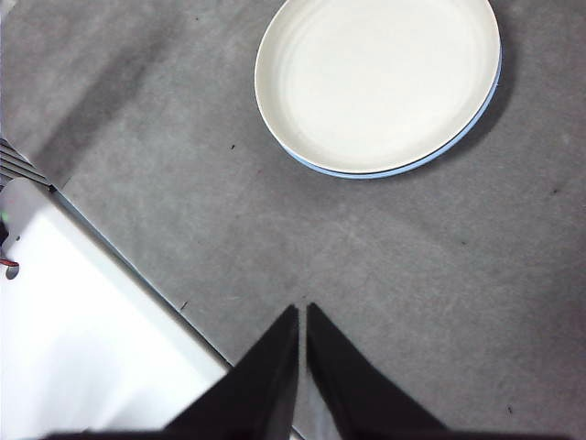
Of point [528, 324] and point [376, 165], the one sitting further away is point [376, 165].
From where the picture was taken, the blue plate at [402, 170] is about 32 centimeters away.
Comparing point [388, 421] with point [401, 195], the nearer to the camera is point [388, 421].
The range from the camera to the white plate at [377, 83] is 37 centimeters.
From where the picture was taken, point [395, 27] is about 38 centimeters away.
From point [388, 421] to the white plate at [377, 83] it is 34 centimeters.
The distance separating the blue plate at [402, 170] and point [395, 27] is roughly 15 centimeters.
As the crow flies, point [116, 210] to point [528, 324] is 39 centimeters.
